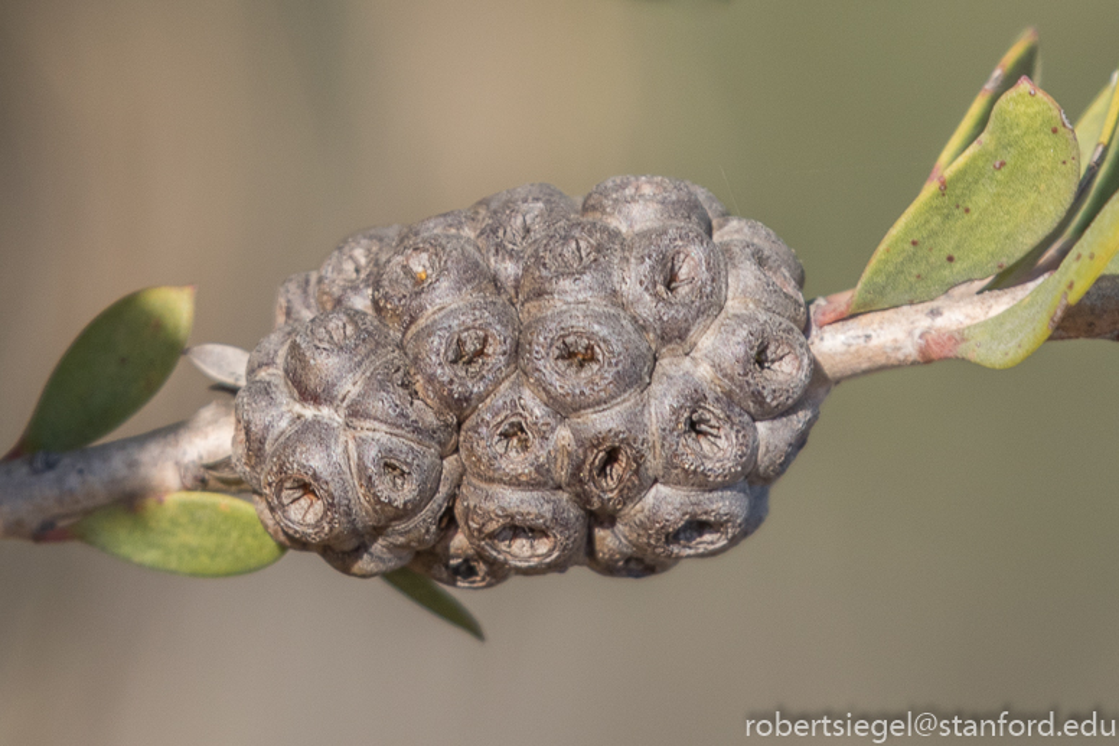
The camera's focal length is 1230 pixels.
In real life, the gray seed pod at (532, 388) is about 0.019 metres long.
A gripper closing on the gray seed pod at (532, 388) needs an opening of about 0.013 metres.
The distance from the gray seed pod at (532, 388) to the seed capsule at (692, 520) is 0.007 metres.
